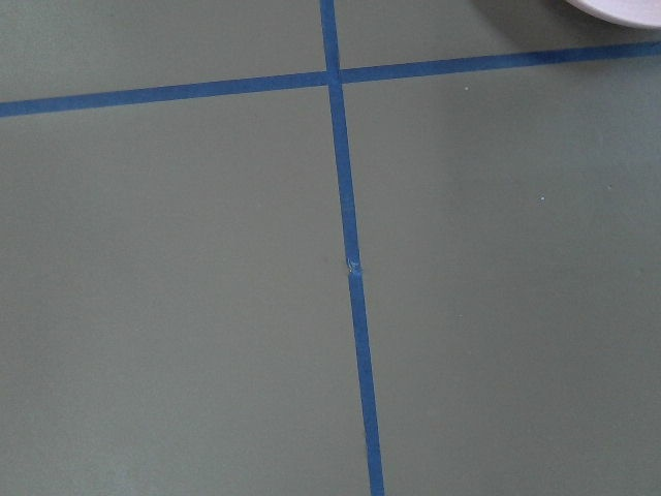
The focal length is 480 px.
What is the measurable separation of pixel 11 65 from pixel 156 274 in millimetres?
177

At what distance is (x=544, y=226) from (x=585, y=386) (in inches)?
4.80

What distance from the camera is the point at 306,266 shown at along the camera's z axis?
1.129 ft

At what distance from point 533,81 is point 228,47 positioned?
0.22m

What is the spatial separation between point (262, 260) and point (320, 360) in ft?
0.27

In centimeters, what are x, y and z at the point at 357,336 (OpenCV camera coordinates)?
(1.9, 6.2, 34.7)

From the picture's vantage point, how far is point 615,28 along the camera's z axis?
34.4cm

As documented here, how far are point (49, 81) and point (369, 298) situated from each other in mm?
272

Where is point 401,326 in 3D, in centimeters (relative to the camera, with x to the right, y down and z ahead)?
(5.1, 5.4, 34.8)

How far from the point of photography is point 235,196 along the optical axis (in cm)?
34.1

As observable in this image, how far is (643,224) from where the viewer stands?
350 mm

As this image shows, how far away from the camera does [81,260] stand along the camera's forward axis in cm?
33.9

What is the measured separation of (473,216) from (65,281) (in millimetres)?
294

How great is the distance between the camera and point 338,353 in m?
0.35

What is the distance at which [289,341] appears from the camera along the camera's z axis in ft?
1.13

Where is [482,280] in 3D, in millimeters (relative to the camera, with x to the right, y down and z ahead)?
(110, 22, 348)

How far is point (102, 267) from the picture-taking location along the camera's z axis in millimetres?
340

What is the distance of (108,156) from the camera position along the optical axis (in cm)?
33.8
